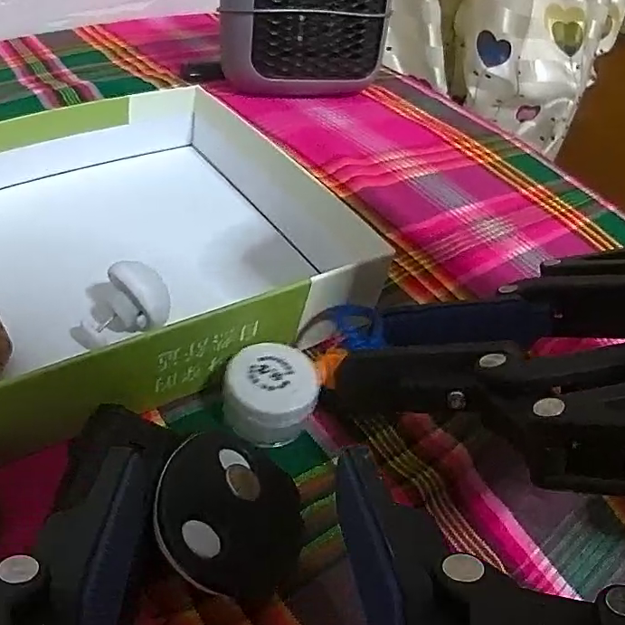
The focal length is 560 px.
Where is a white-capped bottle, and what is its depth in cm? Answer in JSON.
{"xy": [270, 389], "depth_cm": 15.6}
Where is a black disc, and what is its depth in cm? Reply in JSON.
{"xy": [228, 516], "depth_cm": 12.2}
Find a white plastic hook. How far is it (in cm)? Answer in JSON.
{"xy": [126, 303], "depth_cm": 18.2}
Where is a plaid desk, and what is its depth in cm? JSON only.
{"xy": [468, 176], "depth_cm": 30.6}
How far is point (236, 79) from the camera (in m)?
0.342
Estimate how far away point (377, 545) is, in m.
0.085
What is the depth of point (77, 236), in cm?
22.3
